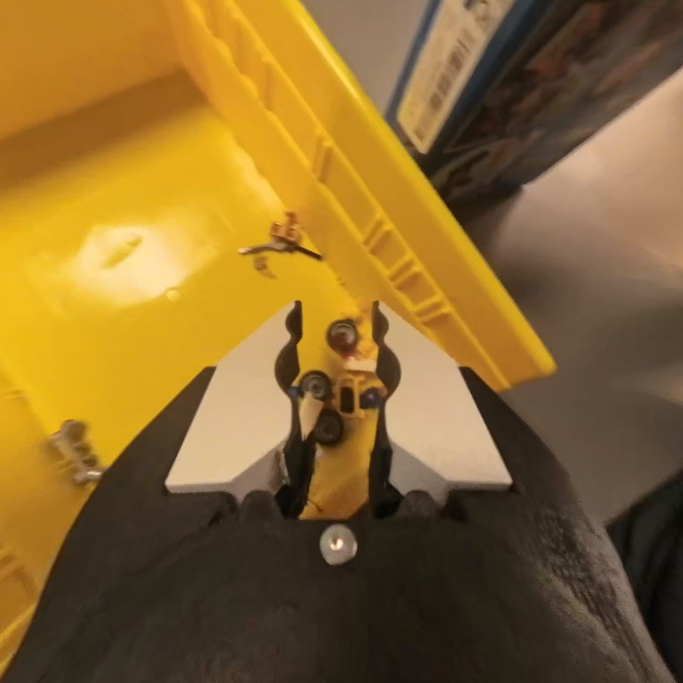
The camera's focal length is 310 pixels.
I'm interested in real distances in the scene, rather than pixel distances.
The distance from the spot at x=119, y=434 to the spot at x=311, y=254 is 153 millimetres.
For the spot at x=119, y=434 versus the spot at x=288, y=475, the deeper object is the spot at x=119, y=434.
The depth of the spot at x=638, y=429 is 248 millimetres.
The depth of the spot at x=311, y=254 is 202 millimetres.
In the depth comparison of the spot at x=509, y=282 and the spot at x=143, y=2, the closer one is the spot at x=143, y=2.
